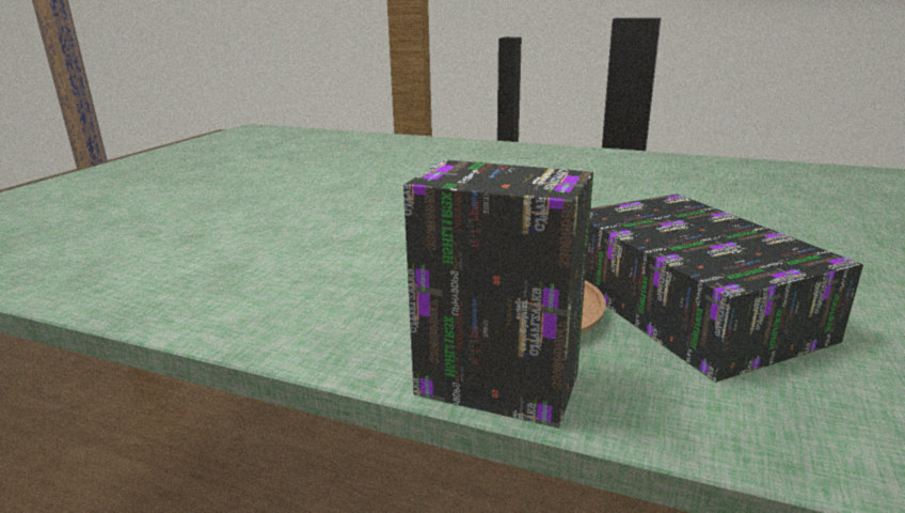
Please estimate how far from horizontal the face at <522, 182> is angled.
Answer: Approximately 0°.
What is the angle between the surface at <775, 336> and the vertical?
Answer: Approximately 0°.
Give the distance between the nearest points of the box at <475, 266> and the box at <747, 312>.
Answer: Approximately 4 in.
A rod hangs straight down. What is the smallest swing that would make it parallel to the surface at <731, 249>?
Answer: Approximately 90°.
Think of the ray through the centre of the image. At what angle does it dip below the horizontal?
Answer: Approximately 23°.
